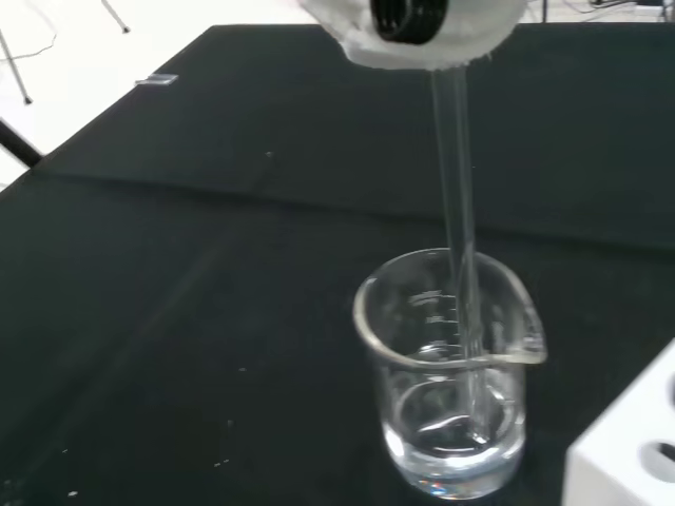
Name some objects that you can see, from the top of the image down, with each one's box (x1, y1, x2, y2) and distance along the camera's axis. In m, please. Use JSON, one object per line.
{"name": "clear glass beaker", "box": [354, 249, 545, 500], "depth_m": 0.293}
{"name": "white rack with holes", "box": [563, 340, 675, 506], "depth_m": 0.209}

